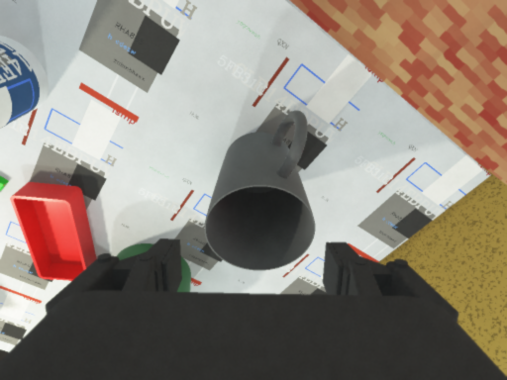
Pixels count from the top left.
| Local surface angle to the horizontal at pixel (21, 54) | 90° |
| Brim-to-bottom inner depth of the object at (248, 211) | 11 cm |
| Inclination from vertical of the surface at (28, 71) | 0° |
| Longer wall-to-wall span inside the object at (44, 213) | 12 cm |
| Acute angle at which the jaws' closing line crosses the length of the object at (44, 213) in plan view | 84° |
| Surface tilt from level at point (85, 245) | 89° |
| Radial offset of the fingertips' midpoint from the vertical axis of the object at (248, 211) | 6 cm |
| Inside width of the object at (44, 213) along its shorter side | 6 cm |
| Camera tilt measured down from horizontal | 57° |
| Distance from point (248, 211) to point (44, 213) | 25 cm |
